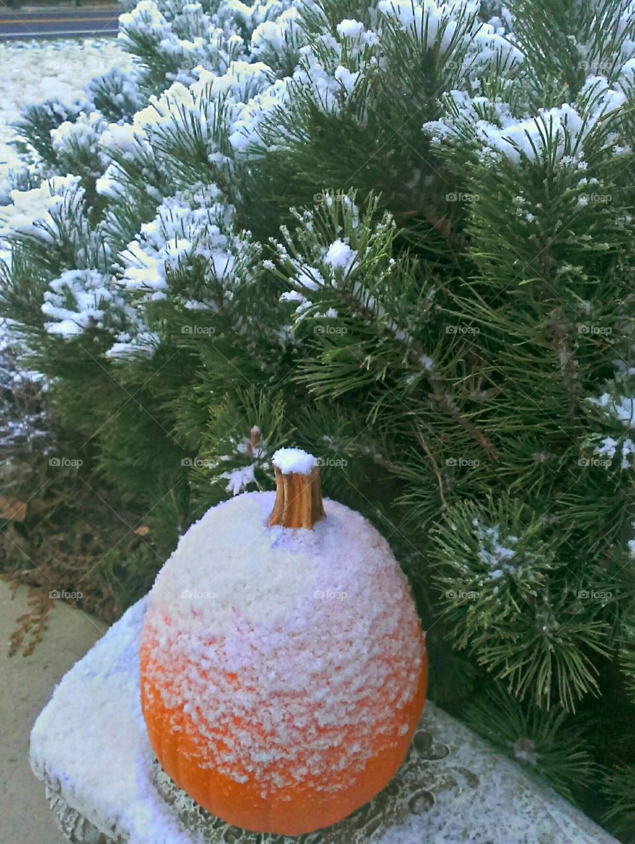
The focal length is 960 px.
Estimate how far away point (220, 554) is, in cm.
81.5
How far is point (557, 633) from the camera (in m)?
0.758
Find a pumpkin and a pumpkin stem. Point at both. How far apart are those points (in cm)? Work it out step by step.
Pumpkin: at (282, 658), depth ≈ 78.2 cm
Pumpkin stem: at (296, 490), depth ≈ 79.2 cm
Offset in the image plane ≈ 13.7 cm
Depth offset = 79.2 - 78.2 = 1.0 cm
Straight-line distance = sqrt(offset in the image plane^2 + depth offset^2) = sqrt(13.7^2 + 1.0^2) = 13.7 cm
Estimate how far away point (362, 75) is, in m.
0.799
